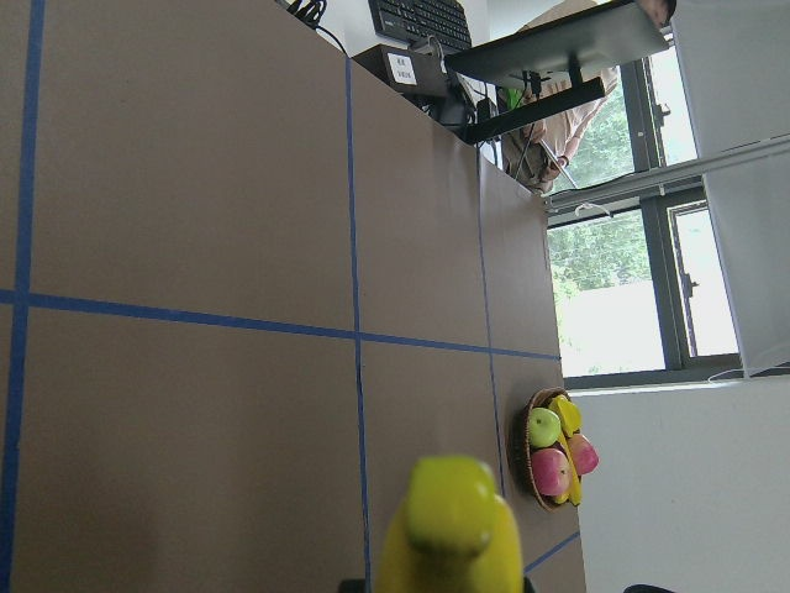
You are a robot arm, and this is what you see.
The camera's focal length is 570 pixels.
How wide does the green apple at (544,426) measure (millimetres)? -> 62 millimetres
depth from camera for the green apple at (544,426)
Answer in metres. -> 1.093 metres
